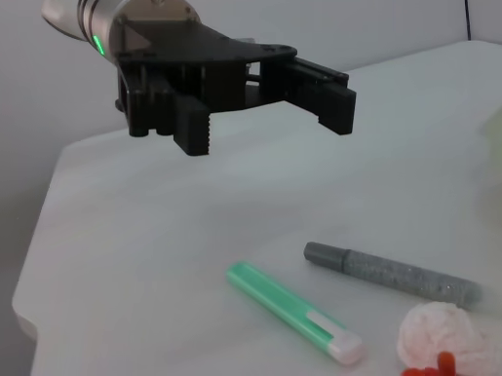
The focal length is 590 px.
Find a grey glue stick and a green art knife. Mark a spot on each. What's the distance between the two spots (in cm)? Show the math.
Grey glue stick: at (394, 273), depth: about 33.3 cm
Green art knife: at (289, 312), depth: about 31.8 cm
Difference in the image plane: about 6.1 cm
Depth difference = 33.3 - 31.8 = 1.5 cm
Straight-line distance = sqrt(difference in the image plane^2 + depth difference^2) = sqrt(6.1^2 + 1.5^2) = 6.3 cm
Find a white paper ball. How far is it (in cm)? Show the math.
Position in the image: (444, 339)
Edge pixels: (399, 331), (494, 345)
Apparent size = sqrt((494 - 399)^2 + (345 - 331)^2) = 96 px
Real size: about 4.4 cm
Distance = focal length * real size / apparent size = 590 * 4.4 / 96 = 27.0 cm
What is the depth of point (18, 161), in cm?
76.8
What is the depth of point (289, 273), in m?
0.373
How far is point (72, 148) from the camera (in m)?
0.738
